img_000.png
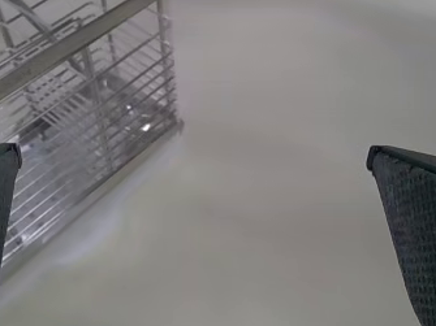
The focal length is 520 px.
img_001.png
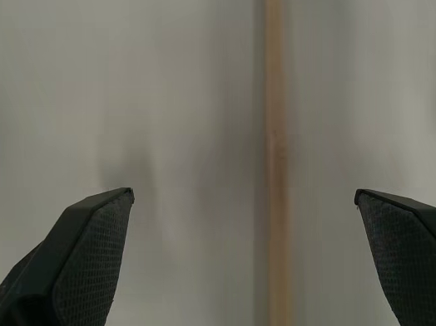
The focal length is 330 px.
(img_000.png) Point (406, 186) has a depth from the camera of 10 cm.
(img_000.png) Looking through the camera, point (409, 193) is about 10 cm away.
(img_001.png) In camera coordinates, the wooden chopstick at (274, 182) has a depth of 13 cm.
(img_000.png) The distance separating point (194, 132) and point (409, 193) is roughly 28 cm.
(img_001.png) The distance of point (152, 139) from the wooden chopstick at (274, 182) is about 5 cm.
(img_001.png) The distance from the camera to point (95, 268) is 7 cm.
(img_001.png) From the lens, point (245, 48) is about 13 cm away.
